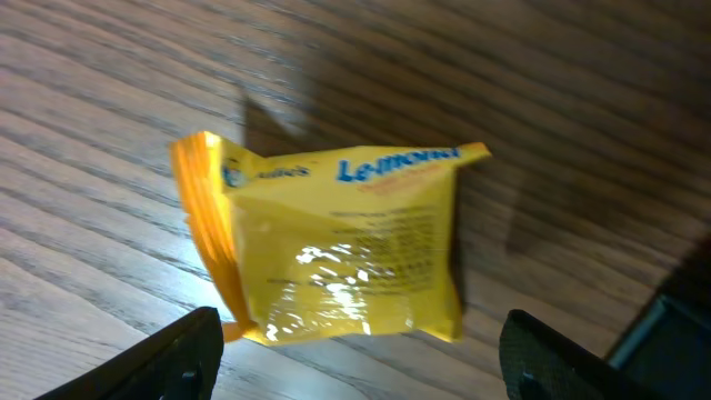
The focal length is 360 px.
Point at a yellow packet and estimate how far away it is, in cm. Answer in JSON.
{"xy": [322, 226], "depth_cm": 8.8}
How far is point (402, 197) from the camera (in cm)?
8.8
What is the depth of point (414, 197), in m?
0.09
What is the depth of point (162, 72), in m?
0.10
